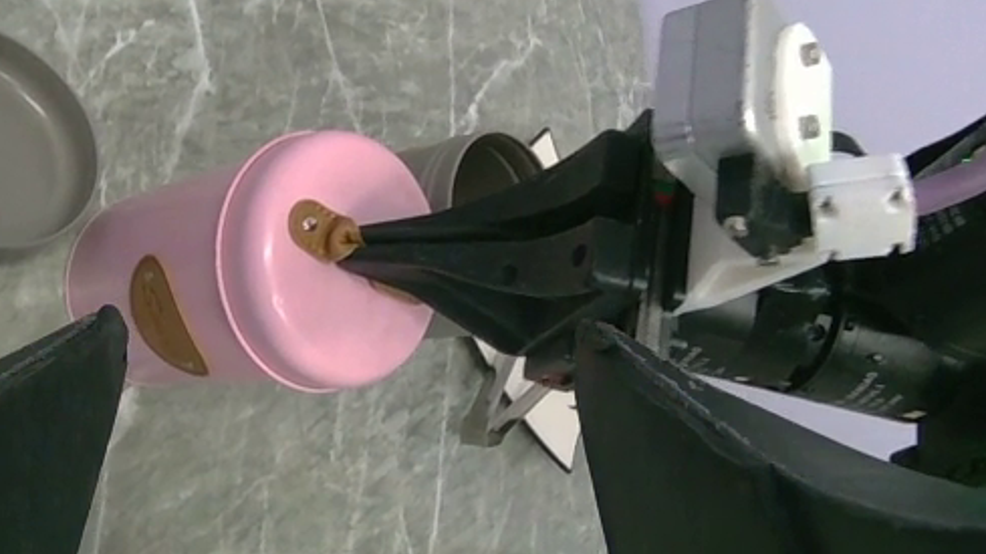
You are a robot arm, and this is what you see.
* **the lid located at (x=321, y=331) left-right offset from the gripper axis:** 1.7 cm left
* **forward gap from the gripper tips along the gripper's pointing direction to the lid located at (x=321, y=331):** 8.4 cm
